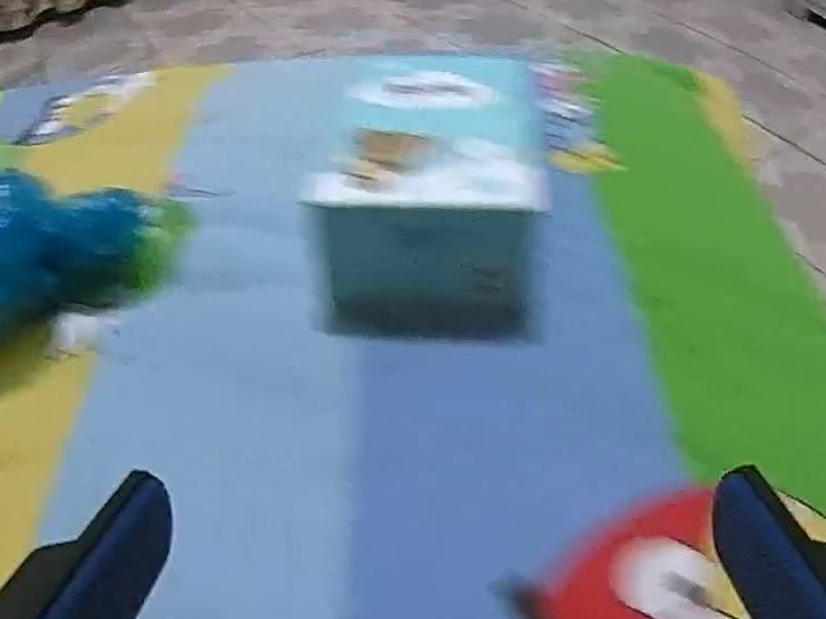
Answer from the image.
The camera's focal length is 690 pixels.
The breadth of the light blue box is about 7.4cm.
